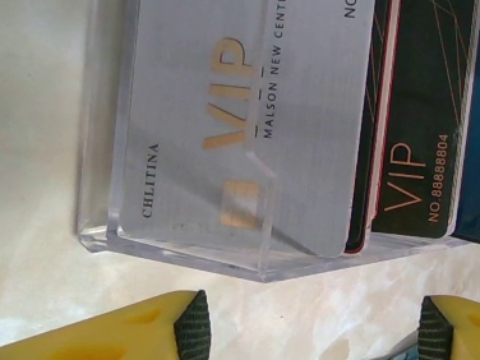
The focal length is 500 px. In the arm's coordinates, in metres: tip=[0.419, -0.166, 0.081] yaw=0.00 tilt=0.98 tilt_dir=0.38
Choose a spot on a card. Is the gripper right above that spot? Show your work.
Card: pixel (252, 46)
Spot straight below the gripper: (121, 247)
Gap right in the image ≈ 0.020 m
Gap up in the image ≈ 0.051 m
Image right, in the arm's axes = (cos(yaw), sin(yaw)) = (cos(0.00), sin(0.00)) = (1.000, 0.000)
Image up, in the arm's axes = (-sin(yaw), cos(yaw)) = (0.000, 1.000)
Move = gap right × image right + gap up × image up = 0.020 × (1.000, 0.000) + 0.051 × (0.000, 1.000) = (0.020, 0.051) m
Goal = tip + move = (0.419, -0.166) + (0.020, 0.051) = (0.439, -0.115) m
Length of the move = √(0.020² + 0.051²) = 0.055 m
Lined up (within 0.02 m)? 0.055 ≥ 0.02, so no
